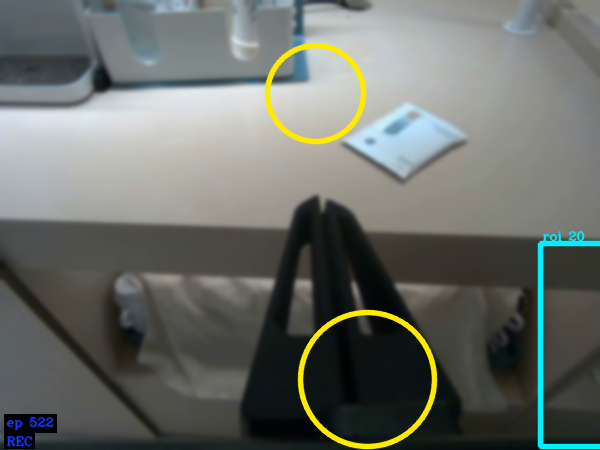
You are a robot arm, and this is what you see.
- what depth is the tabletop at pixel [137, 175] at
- 46.7 cm
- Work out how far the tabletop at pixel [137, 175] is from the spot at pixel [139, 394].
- 58.4 cm
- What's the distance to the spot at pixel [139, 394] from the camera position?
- 84.7 cm
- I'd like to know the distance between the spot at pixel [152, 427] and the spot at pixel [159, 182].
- 79.6 cm
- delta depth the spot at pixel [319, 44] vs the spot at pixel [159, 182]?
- 23.5 cm
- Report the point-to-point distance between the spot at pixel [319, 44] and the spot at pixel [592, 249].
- 50.2 cm
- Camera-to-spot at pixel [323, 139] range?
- 51.1 cm
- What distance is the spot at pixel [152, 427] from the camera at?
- 99.2 cm
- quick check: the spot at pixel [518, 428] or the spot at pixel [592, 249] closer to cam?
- the spot at pixel [592, 249]
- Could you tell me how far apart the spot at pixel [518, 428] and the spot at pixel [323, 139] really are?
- 76.5 cm
